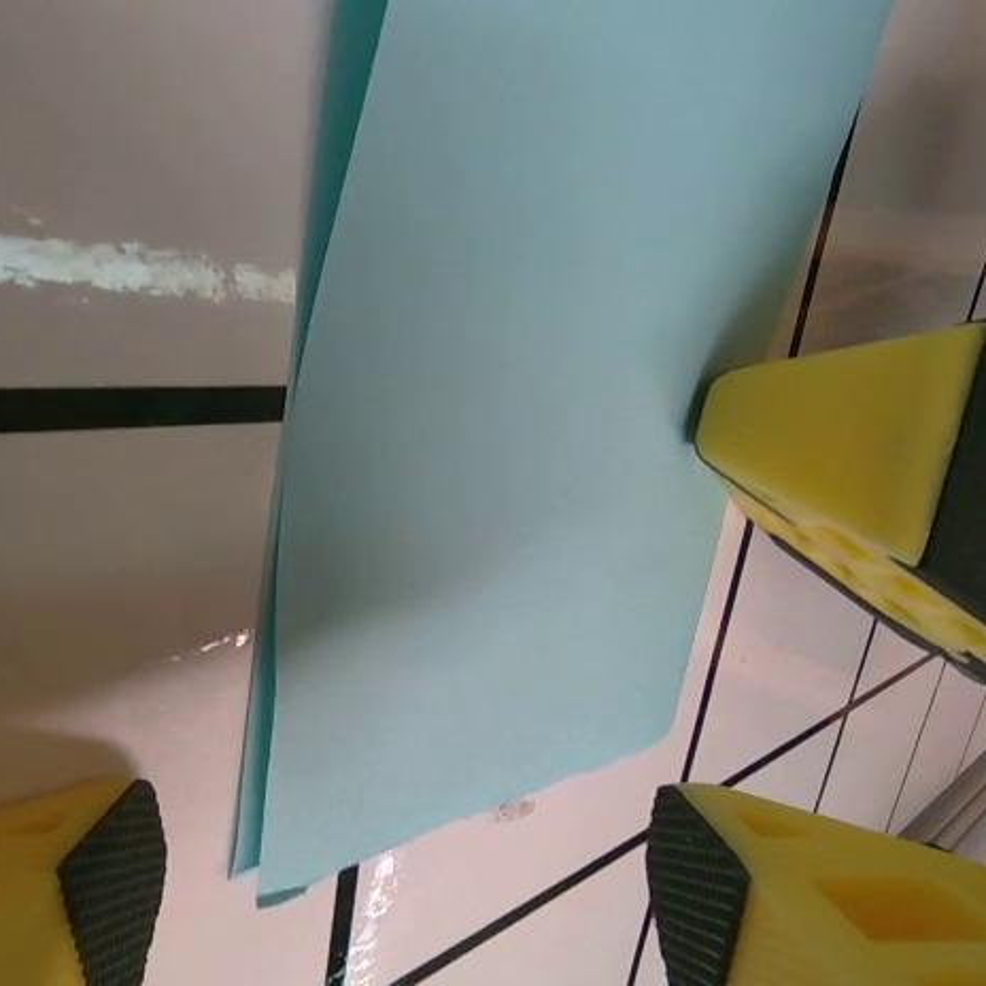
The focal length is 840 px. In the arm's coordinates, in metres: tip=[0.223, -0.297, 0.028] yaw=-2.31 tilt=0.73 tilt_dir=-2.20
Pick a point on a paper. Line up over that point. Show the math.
Paper: at (583, 192)
Spot straight below the gripper: (298, 736)
Offset right in the picture ≈ 0.048 m
Offset up in the picture ≈ 0.064 m
Picture right, in the arm's axes = (cos(yaw), sin(yaw)) = (cos(-2.31), sin(-2.31)) = (-0.674, -0.739)
Picture up, in the arm's axes = (-sin(yaw), cos(yaw)) = (0.739, -0.674)
Move = offset right · picture right + offset up · picture up = 0.048 · (-0.674, -0.739) + 0.064 · (0.739, -0.674) = (0.015, -0.079) m
Goal = tip + move = (0.223, -0.297) + (0.015, -0.079) = (0.238, -0.376) m
Distance to move = √(0.015² + (-0.079)²) = 0.080 m
Lined up already (within 0.02 m)? 0.080 ≥ 0.02, so no
